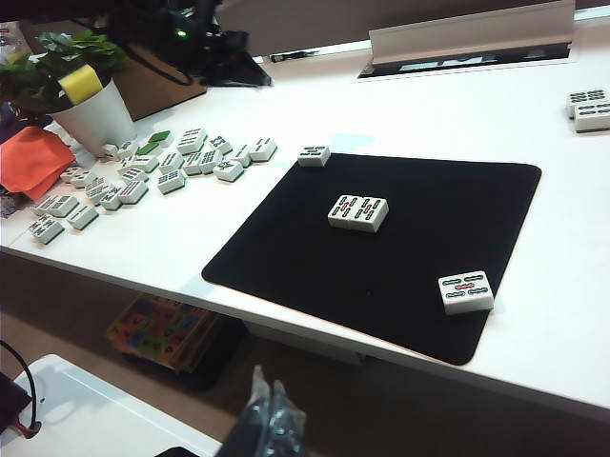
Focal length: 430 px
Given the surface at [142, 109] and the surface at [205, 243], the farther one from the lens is the surface at [142, 109].
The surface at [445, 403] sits 1126 mm from the camera.
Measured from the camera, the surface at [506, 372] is 369 mm away.
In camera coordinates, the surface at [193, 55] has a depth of 515 mm.
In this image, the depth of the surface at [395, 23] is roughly 899 mm.
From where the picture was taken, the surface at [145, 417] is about 530 mm away.
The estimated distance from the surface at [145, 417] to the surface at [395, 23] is 839 mm.
